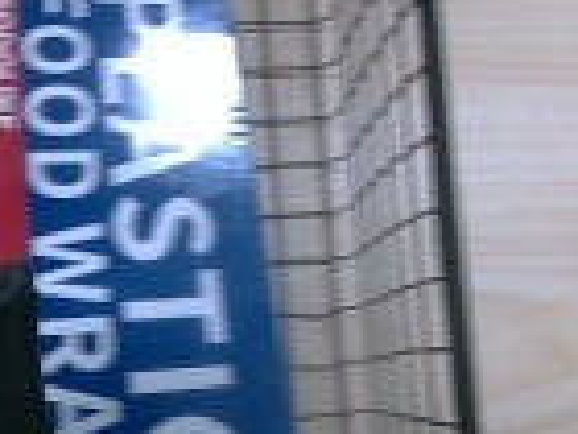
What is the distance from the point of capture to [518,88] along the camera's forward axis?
0.833ft

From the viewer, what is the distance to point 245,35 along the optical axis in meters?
0.243

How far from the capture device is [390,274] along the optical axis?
237 millimetres

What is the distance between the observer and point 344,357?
0.232m

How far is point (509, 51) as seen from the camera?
0.255m

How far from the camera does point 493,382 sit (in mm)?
238

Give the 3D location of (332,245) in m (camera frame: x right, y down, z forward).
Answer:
(0.011, 0.008, 0.237)

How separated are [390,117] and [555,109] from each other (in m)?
0.049

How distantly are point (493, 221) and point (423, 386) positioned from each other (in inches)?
2.00

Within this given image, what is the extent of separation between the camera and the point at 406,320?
23.5cm

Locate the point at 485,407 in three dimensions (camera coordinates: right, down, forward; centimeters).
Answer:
(5.2, 5.1, 23.7)

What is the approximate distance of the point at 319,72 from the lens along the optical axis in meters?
0.245

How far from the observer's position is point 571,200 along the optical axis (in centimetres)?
25.0

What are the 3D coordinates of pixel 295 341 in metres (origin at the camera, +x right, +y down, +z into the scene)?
(0.002, 0.032, 0.231)
